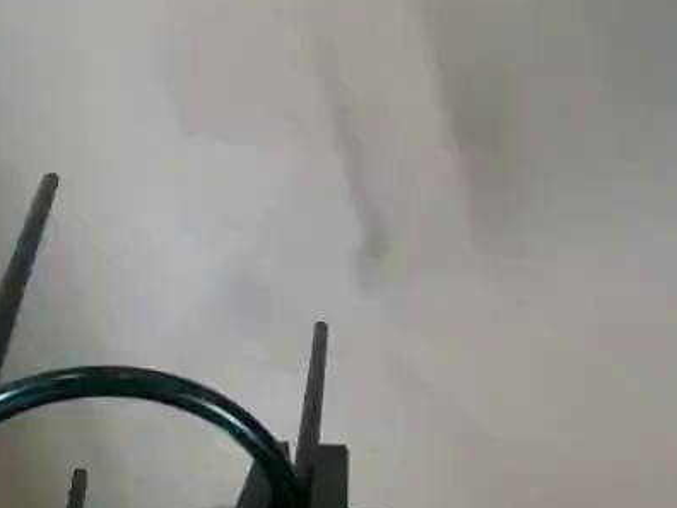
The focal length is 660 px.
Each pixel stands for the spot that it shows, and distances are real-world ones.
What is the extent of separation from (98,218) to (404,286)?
0.451 ft

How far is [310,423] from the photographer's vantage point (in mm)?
238

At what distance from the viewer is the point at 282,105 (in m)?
0.28

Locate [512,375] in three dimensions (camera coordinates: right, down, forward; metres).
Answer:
(0.076, 0.053, 0.289)

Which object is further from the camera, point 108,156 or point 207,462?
point 207,462

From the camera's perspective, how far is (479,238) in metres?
0.28

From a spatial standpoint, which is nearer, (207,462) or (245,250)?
(245,250)

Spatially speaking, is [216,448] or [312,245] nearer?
[312,245]

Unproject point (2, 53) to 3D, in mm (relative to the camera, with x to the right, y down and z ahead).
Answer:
(-144, -86, 281)

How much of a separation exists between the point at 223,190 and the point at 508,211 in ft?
0.40

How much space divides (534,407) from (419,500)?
0.222ft

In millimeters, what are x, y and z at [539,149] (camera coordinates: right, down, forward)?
(82, -43, 270)

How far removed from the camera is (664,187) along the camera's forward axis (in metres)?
0.27

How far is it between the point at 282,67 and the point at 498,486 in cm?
20.7

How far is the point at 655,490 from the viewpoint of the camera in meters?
0.29

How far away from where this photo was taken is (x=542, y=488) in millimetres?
298

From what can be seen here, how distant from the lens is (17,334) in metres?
0.30

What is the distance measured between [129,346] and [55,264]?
0.162 ft

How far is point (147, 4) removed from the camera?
0.27 meters

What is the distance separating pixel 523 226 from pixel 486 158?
0.03 meters

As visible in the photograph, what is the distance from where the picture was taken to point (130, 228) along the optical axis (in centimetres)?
29.1
